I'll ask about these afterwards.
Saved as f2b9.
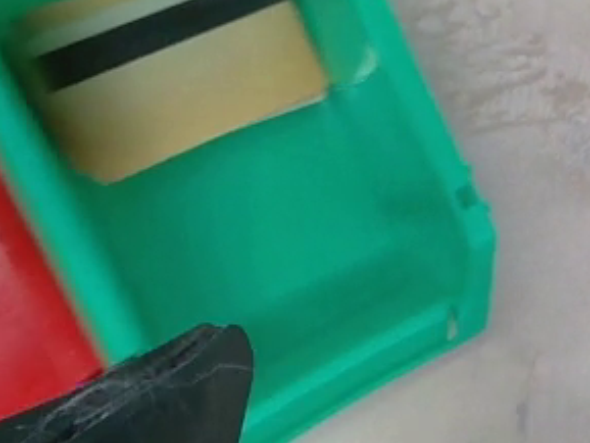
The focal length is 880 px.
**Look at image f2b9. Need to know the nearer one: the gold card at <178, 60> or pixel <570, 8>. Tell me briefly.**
The nearer one is the gold card at <178, 60>.

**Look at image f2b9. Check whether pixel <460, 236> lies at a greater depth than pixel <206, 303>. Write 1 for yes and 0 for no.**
0

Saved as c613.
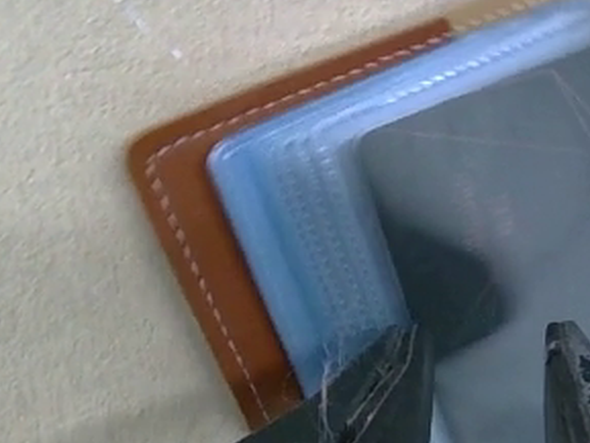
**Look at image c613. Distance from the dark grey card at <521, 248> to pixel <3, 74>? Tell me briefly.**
Straight line: 87 millimeters.

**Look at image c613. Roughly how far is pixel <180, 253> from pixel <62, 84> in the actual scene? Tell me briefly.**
That's roughly 32 millimeters.

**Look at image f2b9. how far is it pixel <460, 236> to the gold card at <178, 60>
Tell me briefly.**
I get 116 millimeters.

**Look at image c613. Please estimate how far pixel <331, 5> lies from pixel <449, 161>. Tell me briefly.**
Roughly 33 millimeters in a straight line.

